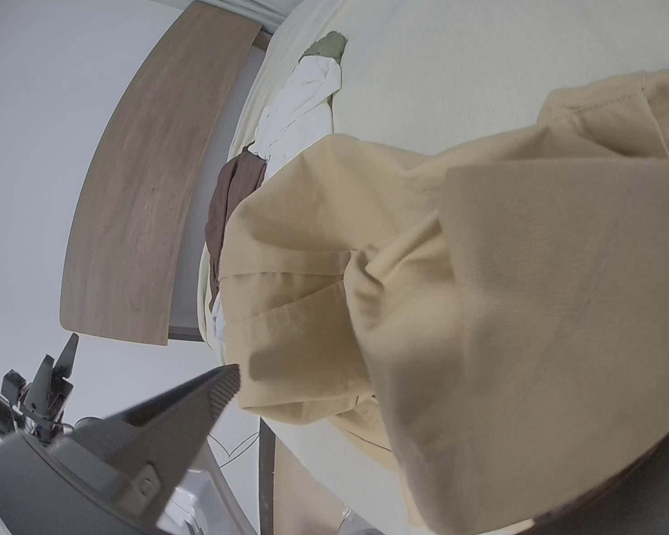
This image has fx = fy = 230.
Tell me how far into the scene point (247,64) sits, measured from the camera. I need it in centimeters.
83.3
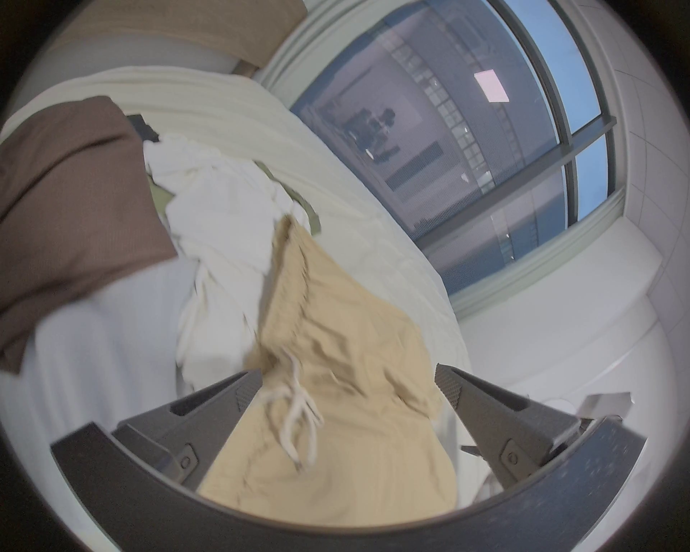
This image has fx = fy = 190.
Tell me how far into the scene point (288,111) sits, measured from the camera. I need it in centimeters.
68.5
